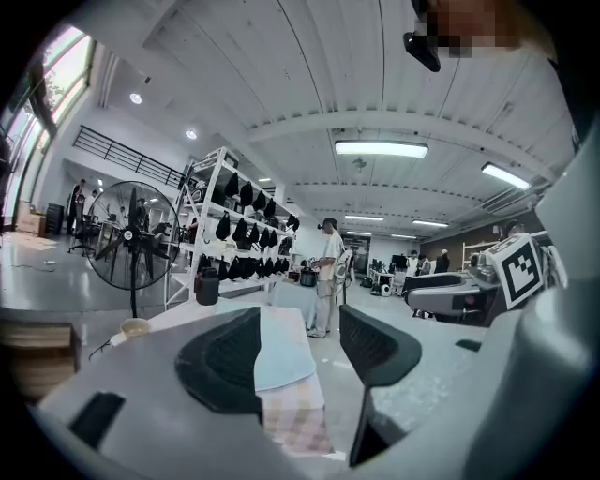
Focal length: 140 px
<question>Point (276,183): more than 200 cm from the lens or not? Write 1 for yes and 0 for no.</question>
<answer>1</answer>
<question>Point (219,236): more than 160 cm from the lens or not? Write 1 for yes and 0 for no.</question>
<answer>0</answer>
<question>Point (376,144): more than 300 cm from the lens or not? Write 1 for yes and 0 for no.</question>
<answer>0</answer>
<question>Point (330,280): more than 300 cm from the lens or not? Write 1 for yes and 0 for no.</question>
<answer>0</answer>
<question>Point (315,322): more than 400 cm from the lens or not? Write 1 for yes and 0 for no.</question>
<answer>0</answer>
